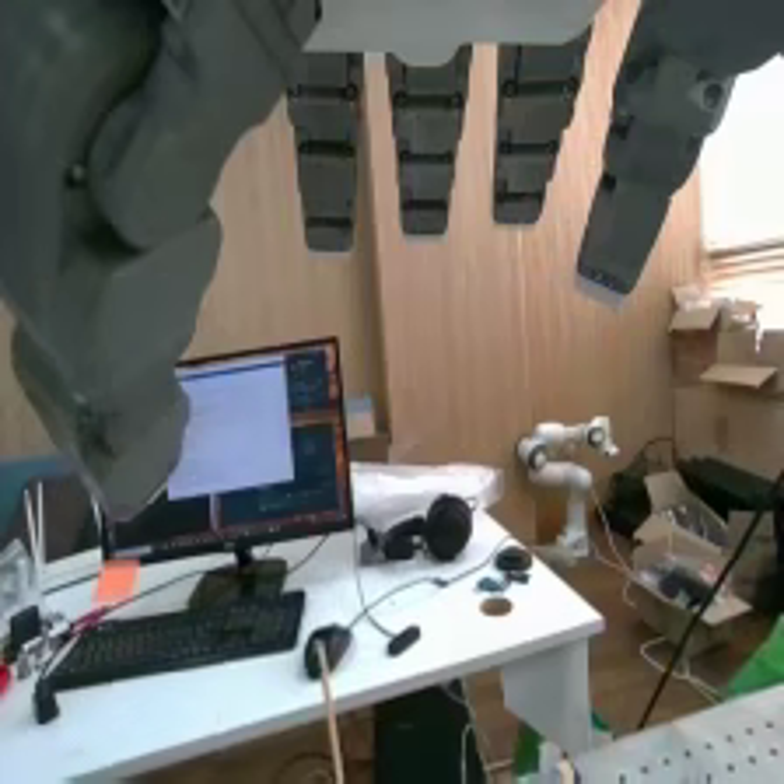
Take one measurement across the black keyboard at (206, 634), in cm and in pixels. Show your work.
True size ≈ 42.7 cm
Opposite edges: (64, 659), (299, 618)
Apparent size = √((299 - 64)² + (659 - 618)²) = 239 px
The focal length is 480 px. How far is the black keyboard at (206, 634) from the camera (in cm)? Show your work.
Depth = focal length × true size / apparent size = 480 × 42.7 / 239 = 85.8 cm
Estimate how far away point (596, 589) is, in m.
2.43
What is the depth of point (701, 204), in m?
3.12
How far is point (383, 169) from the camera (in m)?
2.57
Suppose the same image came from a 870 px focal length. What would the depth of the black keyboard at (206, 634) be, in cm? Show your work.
Depth = focal length × true size / apparent size = 870 × 42.7 / 239 = 155.4 cm
